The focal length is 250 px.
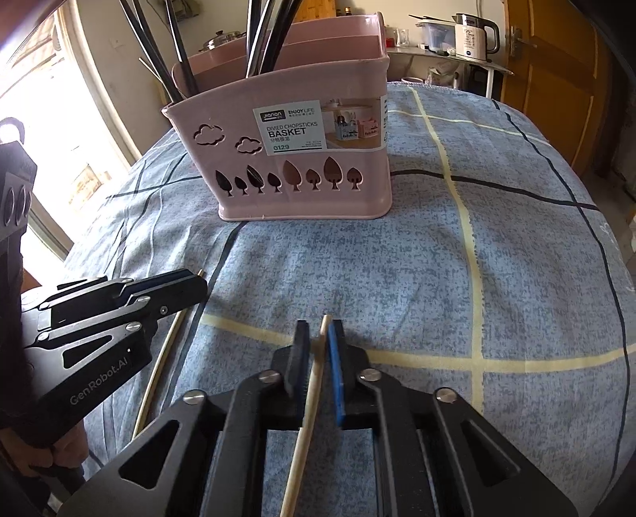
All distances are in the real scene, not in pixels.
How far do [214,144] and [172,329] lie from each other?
5.06 inches

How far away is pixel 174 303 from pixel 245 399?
8.7cm

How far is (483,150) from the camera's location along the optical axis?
198mm

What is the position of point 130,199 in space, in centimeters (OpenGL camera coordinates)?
(-27.5, 9.9, -27.5)

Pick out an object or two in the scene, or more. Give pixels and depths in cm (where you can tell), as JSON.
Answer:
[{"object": "brown wooden door", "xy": [553, 72]}, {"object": "white paper label", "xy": [289, 129], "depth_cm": 12.5}, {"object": "white electric kettle", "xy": [474, 36]}]

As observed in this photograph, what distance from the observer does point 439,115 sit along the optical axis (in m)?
0.258

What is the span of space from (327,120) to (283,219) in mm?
86

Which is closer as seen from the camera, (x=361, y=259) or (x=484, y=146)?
(x=361, y=259)

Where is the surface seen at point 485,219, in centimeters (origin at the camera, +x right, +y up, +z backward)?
(12.4, 3.5, -14.6)

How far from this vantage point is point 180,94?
4.88 inches

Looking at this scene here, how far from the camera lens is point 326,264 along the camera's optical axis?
0.152 meters

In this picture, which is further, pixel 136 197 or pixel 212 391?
pixel 136 197

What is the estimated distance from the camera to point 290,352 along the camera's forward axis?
94 mm

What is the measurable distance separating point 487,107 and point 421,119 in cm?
17.7

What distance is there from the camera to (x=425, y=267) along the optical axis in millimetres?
136

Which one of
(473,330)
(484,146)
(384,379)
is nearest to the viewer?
(384,379)

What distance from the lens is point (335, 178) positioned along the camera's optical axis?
0.506 ft

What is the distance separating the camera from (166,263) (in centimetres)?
18.1
